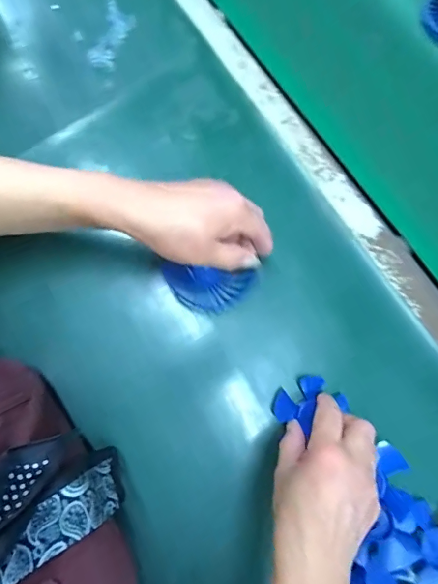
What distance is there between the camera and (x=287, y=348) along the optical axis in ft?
1.44

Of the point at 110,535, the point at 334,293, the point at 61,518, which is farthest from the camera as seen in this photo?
the point at 334,293

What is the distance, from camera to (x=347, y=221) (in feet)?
1.38

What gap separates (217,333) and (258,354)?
53 mm

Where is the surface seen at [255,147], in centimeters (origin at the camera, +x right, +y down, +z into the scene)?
(4.0, -16.1, 42.8)

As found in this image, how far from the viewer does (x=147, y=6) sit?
43.8cm

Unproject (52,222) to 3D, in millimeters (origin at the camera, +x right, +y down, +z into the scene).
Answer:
(-134, -56, 309)

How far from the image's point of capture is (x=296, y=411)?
38.6 centimetres

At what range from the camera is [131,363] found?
1.383 feet

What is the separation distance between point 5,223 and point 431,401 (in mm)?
429

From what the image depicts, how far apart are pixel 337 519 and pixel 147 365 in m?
0.23

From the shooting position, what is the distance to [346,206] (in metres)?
0.42

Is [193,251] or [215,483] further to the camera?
[215,483]

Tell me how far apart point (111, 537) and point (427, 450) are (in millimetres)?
309

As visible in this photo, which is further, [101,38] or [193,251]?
[101,38]

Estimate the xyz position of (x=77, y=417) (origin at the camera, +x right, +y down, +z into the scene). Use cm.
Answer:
(-14.5, 12.7, 40.6)

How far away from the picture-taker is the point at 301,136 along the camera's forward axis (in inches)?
17.23

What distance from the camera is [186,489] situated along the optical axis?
438 millimetres

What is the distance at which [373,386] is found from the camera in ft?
1.38

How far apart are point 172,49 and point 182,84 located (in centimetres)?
4.4

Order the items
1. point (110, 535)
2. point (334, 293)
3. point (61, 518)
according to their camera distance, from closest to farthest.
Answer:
point (61, 518), point (110, 535), point (334, 293)

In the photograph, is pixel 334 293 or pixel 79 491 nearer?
pixel 79 491

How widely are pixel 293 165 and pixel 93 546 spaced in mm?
382
